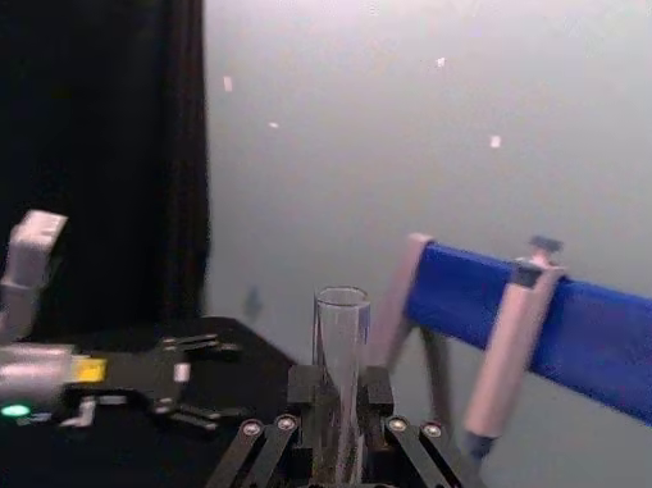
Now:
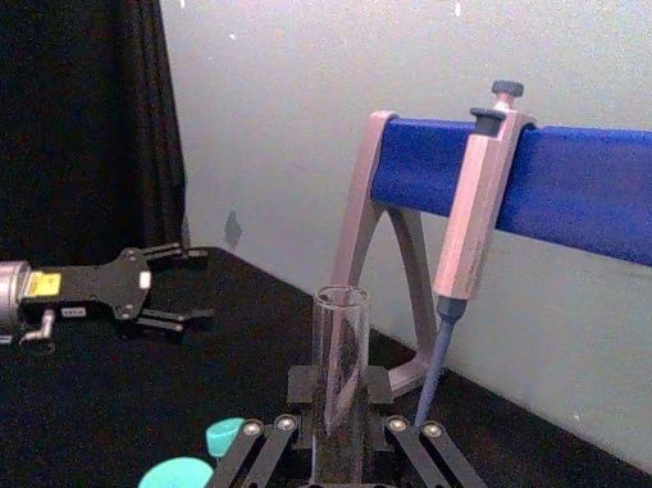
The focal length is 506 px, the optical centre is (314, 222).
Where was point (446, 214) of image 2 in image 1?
[479, 348]
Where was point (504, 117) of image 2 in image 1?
[541, 271]
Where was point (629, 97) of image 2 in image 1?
out of view
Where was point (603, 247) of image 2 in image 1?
[633, 410]
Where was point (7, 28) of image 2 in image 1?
[64, 97]
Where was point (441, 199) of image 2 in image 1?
[475, 331]
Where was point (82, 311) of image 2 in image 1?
[120, 400]
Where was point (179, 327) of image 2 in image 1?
[210, 425]
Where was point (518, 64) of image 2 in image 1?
[550, 201]
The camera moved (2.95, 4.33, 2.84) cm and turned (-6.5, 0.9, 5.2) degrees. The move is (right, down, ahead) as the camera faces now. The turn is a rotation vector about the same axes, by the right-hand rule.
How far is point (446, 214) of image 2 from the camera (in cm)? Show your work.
Same point in image 1: (479, 348)
Lens distortion: small
Corrected for the turn = (479, 348) rotated by (6.5, -0.9, -5.2) degrees = (475, 273)
Disparity in y = 273 − 214 = 59 px
Pixels from centre = 273 − 222 = 51 px
Depth = (focal length × move down − pixels from centre × move ahead) / disparity = (506 × 4.33 − 51 × 2.84) / 59 = (2190.98 − 144.84) / 59 = 2046.14 / 59 = 34.7 cm
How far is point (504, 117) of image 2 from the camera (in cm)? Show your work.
Same point in image 1: (541, 271)
Lens distortion: small
Corrected for the turn = (541, 271) rotated by (6.5, -0.9, -5.2) degrees = (532, 193)
Disparity in y = 193 − 117 = 76 px
Pixels from centre = 193 − 222 = -29 px
Depth = (focal length × move down − pixels from centre × move ahead) / disparity = (506 × 4.33 − (-29) × 2.84) / 76 = (2190.98 − (-82.36)) / 76 = 2273.34 / 76 = 29.9 cm
